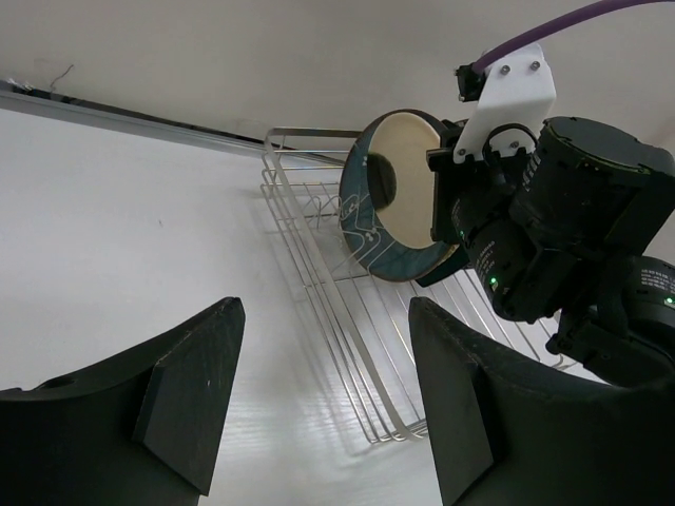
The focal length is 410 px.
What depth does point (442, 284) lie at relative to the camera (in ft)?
2.101

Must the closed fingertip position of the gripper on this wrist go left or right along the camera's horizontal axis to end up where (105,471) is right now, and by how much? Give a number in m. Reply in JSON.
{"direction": "left", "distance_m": 0.032}

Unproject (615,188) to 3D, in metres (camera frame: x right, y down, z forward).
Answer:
(0.138, -0.035, 0.205)

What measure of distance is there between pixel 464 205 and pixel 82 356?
0.367m

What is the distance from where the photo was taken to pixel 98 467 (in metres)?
0.064

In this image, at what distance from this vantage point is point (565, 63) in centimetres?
65.7

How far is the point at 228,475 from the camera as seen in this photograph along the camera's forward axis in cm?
37.4

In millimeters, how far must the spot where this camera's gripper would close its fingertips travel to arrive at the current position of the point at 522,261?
156

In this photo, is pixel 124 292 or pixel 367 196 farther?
pixel 367 196

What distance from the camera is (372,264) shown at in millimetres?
555

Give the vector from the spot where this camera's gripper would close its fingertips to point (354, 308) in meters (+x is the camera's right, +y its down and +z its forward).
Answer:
(0.025, 0.049, 0.396)

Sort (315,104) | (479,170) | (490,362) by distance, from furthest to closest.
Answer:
1. (315,104)
2. (479,170)
3. (490,362)

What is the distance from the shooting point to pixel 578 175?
0.207 meters

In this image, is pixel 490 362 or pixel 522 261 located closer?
pixel 490 362

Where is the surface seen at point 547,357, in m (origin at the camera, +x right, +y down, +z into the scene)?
(0.322, 0.154, 0.636)

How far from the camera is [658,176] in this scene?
0.200 m

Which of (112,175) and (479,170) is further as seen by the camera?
(112,175)

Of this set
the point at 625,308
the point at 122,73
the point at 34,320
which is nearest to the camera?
the point at 625,308

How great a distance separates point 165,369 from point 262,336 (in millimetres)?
392

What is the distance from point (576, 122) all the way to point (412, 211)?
268 mm

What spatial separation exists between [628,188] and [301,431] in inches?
14.06

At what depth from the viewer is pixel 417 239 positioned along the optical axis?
1.610ft

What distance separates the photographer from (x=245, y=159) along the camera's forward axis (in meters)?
0.627

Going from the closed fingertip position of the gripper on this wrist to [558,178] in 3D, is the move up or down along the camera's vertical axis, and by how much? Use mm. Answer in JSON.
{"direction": "up", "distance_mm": 58}

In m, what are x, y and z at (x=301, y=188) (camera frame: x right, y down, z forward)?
(-0.061, -0.109, 0.638)

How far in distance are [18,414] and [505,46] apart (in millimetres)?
300

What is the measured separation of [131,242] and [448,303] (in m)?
0.440
